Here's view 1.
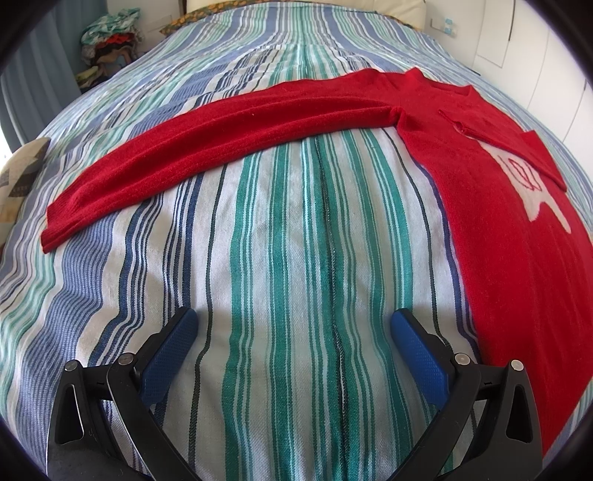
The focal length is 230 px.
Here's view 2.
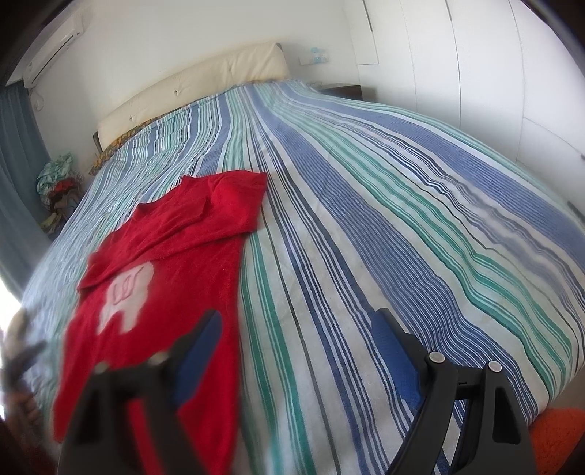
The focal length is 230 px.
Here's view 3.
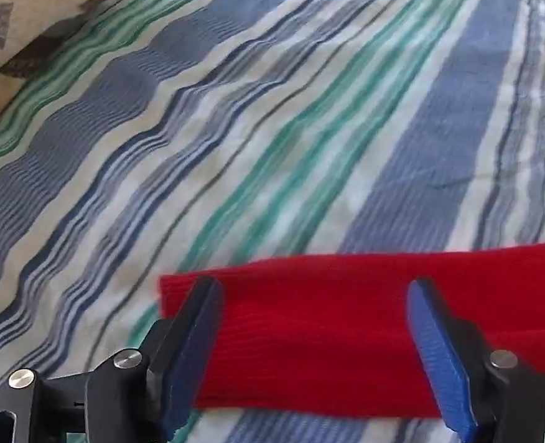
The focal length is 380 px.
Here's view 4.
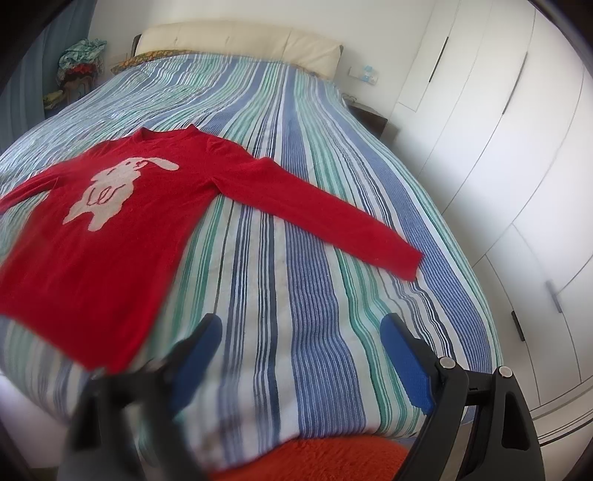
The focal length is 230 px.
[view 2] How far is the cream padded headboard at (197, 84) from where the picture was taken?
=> Looking through the camera, the cream padded headboard at (197, 84) is about 1122 millimeters away.
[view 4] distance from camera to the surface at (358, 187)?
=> The distance from the camera to the surface at (358, 187) comes out to 328 millimeters.
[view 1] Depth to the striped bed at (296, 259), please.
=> From where the picture was taken, the striped bed at (296, 259) is about 104 millimeters away.
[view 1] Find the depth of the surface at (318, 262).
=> The camera is separated from the surface at (318, 262) by 102 millimeters.
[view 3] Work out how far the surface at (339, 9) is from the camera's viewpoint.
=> Seen from the camera, the surface at (339, 9) lies at a depth of 293 millimeters.
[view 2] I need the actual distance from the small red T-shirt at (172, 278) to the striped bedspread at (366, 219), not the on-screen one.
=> The distance of the small red T-shirt at (172, 278) from the striped bedspread at (366, 219) is about 205 millimeters.
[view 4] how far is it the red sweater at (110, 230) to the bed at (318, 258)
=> Between the red sweater at (110, 230) and the bed at (318, 258), the distance is 235 millimeters.
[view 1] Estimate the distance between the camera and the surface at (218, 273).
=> The distance between the lens and the surface at (218, 273) is 101 millimeters.
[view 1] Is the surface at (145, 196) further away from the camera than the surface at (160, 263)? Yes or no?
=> yes
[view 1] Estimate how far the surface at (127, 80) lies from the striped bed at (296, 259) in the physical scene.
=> The straight-line distance between the striped bed at (296, 259) and the surface at (127, 80) is 700 millimeters.
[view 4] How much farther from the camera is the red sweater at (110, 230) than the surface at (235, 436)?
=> From the camera, the red sweater at (110, 230) is more distant than the surface at (235, 436) by 83 millimeters.
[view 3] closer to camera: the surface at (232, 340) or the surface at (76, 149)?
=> From the camera's viewpoint, the closer of the surface at (232, 340) and the surface at (76, 149) is the surface at (232, 340).
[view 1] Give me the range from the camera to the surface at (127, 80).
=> Along the camera's viewing axis, the surface at (127, 80) is 381 millimeters out.
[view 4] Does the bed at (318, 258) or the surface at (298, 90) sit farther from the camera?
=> Seen from the camera, of the bed at (318, 258) and the surface at (298, 90) the further one is the surface at (298, 90).
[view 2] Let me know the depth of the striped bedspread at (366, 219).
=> The z-distance from the camera to the striped bedspread at (366, 219) is 197 millimeters.
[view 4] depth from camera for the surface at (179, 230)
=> Along the camera's viewing axis, the surface at (179, 230) is 215 millimeters out.
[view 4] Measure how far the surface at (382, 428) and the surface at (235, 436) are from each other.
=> The straight-line distance between the surface at (382, 428) and the surface at (235, 436) is 96 millimeters.
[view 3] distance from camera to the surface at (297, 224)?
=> From where the picture was taken, the surface at (297, 224) is about 197 millimeters away.
